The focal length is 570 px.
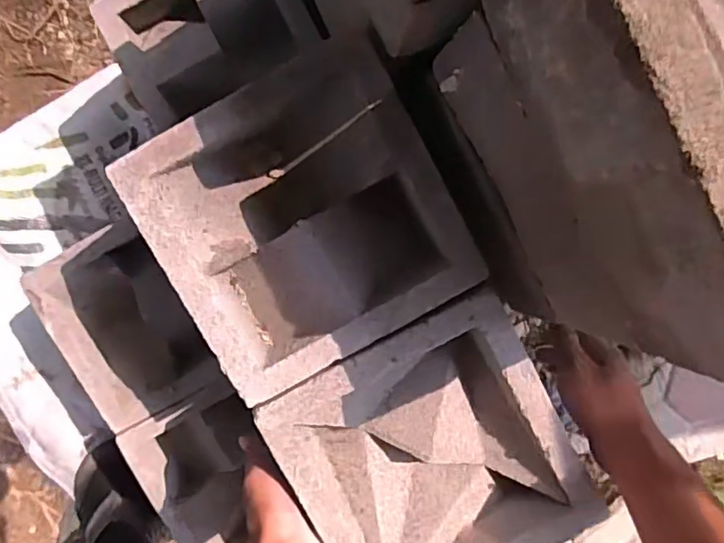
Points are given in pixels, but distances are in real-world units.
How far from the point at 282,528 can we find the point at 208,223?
0.756 ft

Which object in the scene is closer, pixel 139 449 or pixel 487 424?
pixel 487 424

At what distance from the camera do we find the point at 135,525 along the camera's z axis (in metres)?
0.773

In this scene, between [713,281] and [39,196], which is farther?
[39,196]

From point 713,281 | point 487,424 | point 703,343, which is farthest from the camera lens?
point 487,424

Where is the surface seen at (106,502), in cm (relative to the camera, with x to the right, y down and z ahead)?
(-35.5, 32.0, 76.5)

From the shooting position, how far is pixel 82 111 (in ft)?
2.494

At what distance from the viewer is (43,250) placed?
76.1cm

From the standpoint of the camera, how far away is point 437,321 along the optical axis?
1.368 feet

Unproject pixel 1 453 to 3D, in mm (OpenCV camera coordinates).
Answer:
(-528, 267, 796)

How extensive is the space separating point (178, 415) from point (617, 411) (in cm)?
43.9

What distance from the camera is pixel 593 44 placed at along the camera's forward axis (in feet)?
0.712

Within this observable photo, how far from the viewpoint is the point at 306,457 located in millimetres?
421

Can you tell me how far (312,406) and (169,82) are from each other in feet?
1.240

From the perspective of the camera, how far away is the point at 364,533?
44.9 cm

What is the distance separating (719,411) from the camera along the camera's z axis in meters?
0.817

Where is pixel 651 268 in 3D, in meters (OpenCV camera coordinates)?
(0.125, -0.001, 0.257)

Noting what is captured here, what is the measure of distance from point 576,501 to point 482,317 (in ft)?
0.517

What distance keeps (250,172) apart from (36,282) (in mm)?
313

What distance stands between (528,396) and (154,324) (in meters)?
0.390

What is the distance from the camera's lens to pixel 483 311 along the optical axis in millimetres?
417

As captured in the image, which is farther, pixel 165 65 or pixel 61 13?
pixel 61 13

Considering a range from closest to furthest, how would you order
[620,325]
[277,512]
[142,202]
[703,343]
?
1. [703,343]
2. [620,325]
3. [142,202]
4. [277,512]
